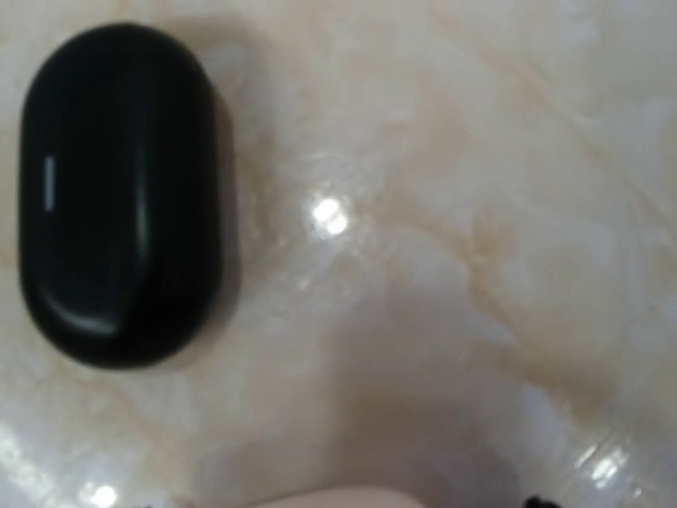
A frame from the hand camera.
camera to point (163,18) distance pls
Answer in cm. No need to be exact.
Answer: 11cm
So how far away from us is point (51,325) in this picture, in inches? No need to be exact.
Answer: 4in
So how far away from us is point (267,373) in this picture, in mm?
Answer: 105mm
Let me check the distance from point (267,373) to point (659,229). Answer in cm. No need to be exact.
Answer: 9cm
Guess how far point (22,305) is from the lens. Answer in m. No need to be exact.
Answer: 0.11m
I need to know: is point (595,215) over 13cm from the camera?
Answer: no
